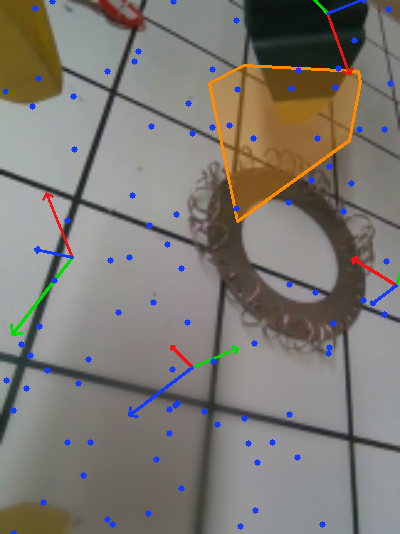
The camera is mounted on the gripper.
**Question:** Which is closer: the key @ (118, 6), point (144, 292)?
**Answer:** Point (144, 292)

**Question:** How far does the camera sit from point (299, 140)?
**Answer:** 0.372 meters

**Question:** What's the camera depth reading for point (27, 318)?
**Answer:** 0.199 meters

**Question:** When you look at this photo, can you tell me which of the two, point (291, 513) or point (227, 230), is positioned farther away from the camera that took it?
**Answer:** Point (227, 230)

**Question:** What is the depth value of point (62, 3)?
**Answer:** 0.311 meters

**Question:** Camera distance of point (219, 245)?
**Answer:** 0.273 meters

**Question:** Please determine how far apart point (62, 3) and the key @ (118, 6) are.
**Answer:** 0.046 meters

